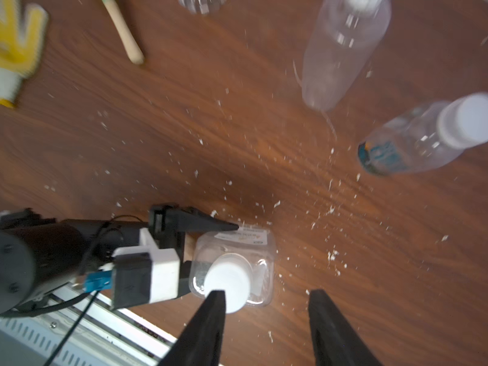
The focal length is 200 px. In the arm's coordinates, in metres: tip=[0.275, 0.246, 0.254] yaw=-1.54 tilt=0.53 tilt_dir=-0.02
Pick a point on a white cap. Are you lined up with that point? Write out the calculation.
White cap: pixel (470, 121)
Spot straight below the gripper: (256, 246)
Offset right in the image ~ 0.179 m
Offset up in the image ~ 0.107 m
Image right, in the arm's axes = (cos(yaw), sin(yaw)) = (cos(-1.54), sin(-1.54)) = (0.031, -1.000)
Image up, in the arm's axes = (-sin(yaw), cos(yaw)) = (1.000, 0.031)
Move = offset right * image right + offset up * image up = 0.179 * (0.031, -1.000) + 0.107 * (1.000, 0.031) = (0.113, -0.176) m
Target = tip + move = (0.275, 0.246) + (0.113, -0.176) = (0.388, 0.070) m
Distance to move = sqrt(0.113**2 + (-0.176)**2) = 0.209 m
Lined up (within 0.02 m)? 0.209 >= 0.02, so no
